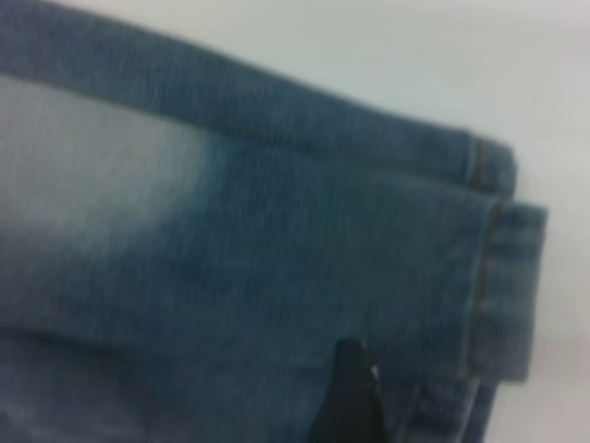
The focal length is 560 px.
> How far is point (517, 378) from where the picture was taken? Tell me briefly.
25.6 centimetres from the camera.
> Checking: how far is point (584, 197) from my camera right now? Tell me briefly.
I'd say 27.8 centimetres.
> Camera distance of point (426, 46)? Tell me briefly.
I'd say 30.4 centimetres.
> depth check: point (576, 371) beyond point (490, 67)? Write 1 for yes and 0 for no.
0
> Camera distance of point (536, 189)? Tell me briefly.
The camera is 28.0 centimetres from point (536, 189).
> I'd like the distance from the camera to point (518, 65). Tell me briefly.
Its depth is about 29.9 centimetres.
